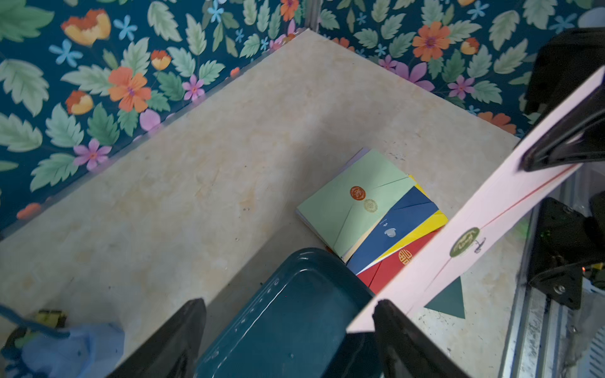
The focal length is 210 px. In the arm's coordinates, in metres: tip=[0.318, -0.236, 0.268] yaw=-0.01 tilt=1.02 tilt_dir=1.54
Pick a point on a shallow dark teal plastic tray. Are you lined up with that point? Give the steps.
Shallow dark teal plastic tray: pixel (294, 327)
Where the gripper would land, going straight down: (286, 322)
Error right in the image ≈ 0.013 m
Error up in the image ≈ -0.006 m
Image right, in the arm's axes = (cos(yaw), sin(yaw)) = (cos(-0.01), sin(-0.01)) = (1.000, -0.010)
Image up, in the arm's axes = (-sin(yaw), cos(yaw)) = (0.010, 1.000)
Move = error right * image right + error up * image up = 0.013 * (1.000, -0.010) + (-0.006) * (0.010, 1.000) = (0.013, -0.006) m
Target = tip + move = (0.318, -0.236) + (0.013, -0.006) = (0.331, -0.242) m
Length of the move = sqrt(0.013^2 + (-0.006)^2) = 0.014 m
Lined up (within 0.02 m)? 0.014 < 0.02, so yes
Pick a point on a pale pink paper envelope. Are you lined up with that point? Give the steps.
Pale pink paper envelope: pixel (475, 229)
Where the gripper would land, going straight down: (286, 322)
Error right in the image ≈ 0.145 m
Error up in the image ≈ 0.054 m
Image right, in the arm's axes = (cos(yaw), sin(yaw)) = (cos(-0.01), sin(-0.01)) = (1.000, -0.010)
Image up, in the arm's axes = (-sin(yaw), cos(yaw)) = (0.010, 1.000)
Move = error right * image right + error up * image up = 0.145 * (1.000, -0.010) + 0.054 * (0.010, 1.000) = (0.146, 0.053) m
Target = tip + move = (0.318, -0.236) + (0.146, 0.053) = (0.464, -0.183) m
Length of the move = sqrt(0.146^2 + 0.053^2) = 0.155 m
Lined up (within 0.02 m)? 0.155 >= 0.02, so no
